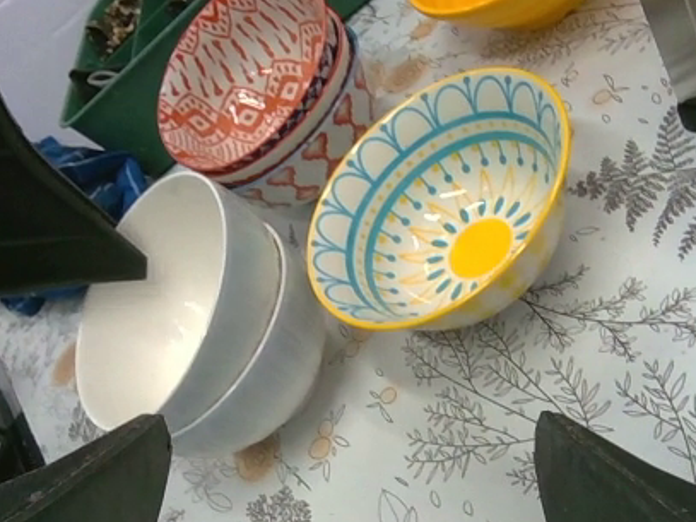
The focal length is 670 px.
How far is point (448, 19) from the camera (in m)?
0.33
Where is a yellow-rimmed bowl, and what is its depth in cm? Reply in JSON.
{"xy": [436, 223], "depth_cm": 31.8}
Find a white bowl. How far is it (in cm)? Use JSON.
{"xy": [271, 391], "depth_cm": 28.1}
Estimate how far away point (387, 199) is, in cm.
31.7
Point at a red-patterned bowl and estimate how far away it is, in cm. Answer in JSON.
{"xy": [243, 65], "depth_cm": 40.4}
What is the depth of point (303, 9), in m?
0.37
